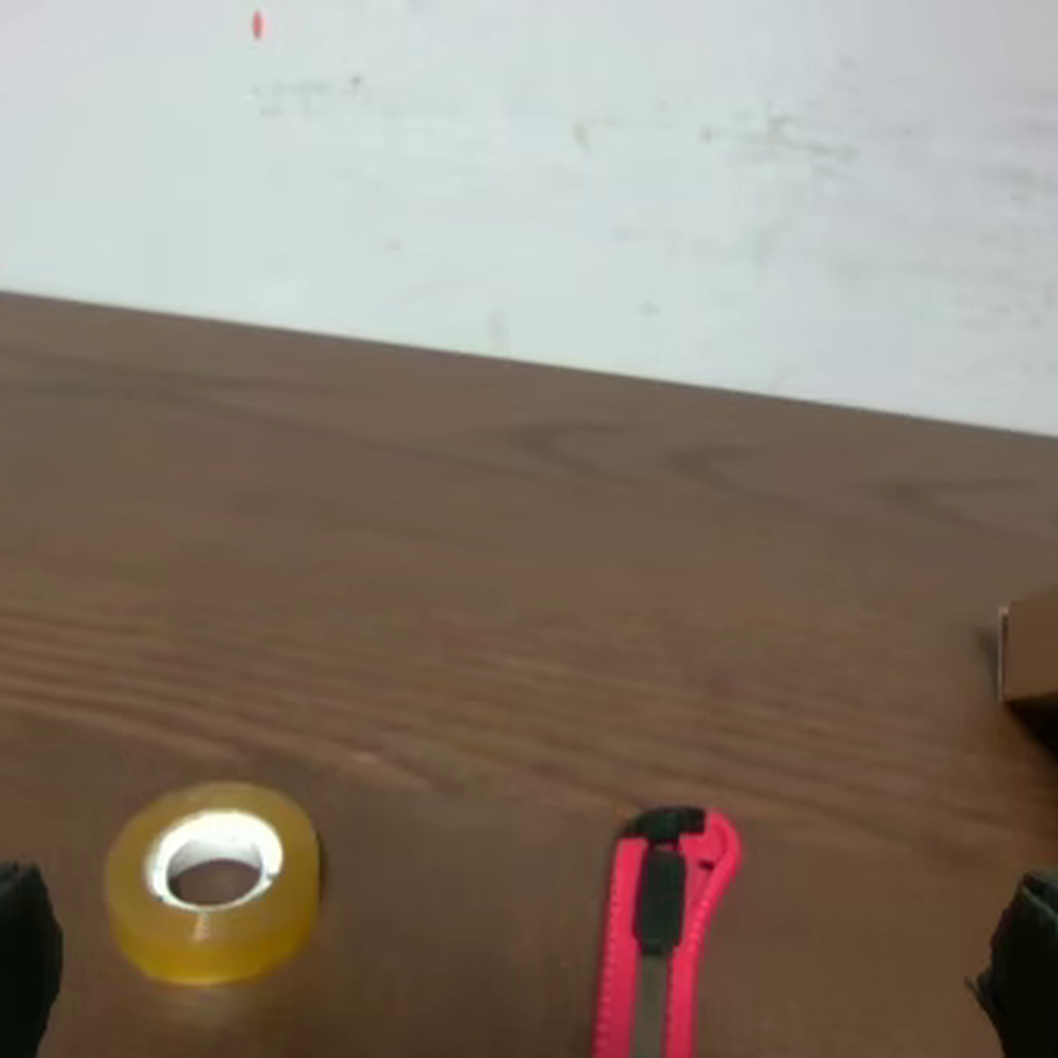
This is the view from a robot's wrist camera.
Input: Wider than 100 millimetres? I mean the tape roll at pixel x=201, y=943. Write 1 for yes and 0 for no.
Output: 0
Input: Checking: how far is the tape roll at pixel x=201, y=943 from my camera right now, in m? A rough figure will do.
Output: The camera is 0.26 metres from the tape roll at pixel x=201, y=943.
